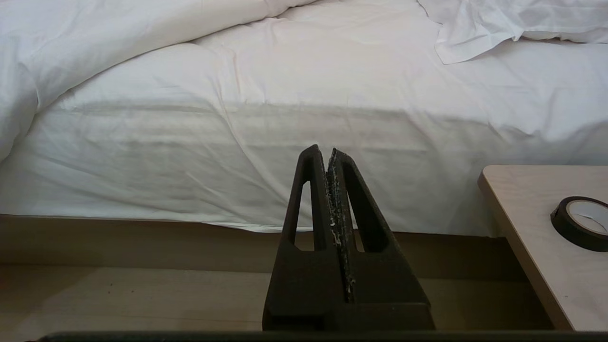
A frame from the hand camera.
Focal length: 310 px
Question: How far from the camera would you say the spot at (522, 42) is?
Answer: About 43.8 cm.

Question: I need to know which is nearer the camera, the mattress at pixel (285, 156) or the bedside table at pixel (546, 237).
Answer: The bedside table.

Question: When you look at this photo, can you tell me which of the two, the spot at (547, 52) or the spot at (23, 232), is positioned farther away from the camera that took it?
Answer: The spot at (23, 232).

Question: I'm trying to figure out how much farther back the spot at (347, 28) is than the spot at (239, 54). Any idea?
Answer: About 7.6 cm.

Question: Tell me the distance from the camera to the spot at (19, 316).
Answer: About 73.0 cm.

